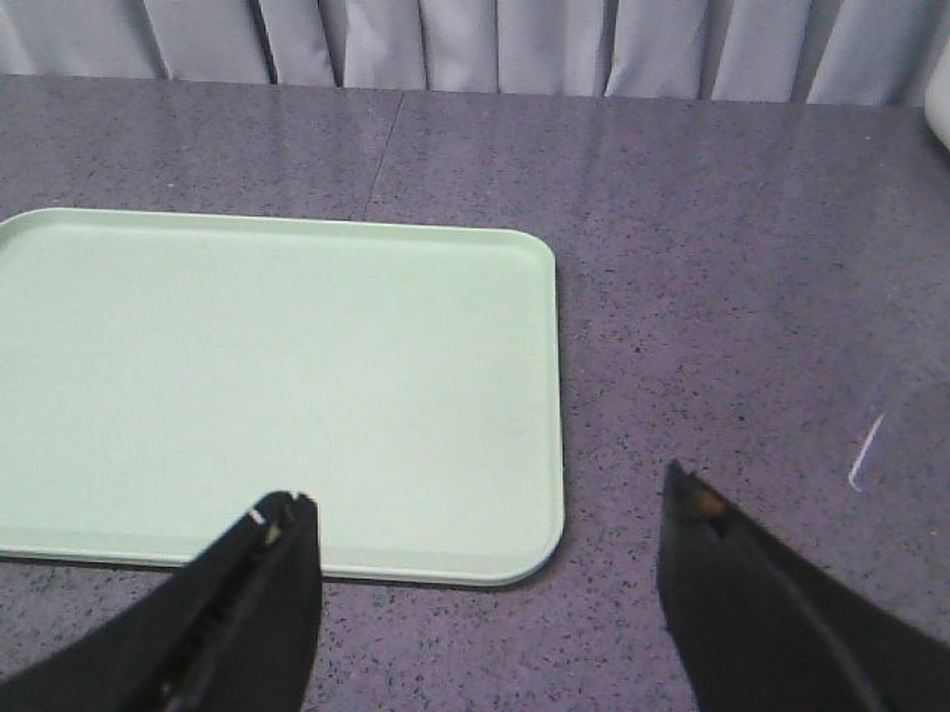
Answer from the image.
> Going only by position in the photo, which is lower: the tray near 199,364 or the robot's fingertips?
the robot's fingertips
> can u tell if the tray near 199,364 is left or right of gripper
left
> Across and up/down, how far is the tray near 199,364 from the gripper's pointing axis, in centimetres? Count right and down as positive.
(-15.8, 8.8)
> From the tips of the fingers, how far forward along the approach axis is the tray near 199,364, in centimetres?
28.5
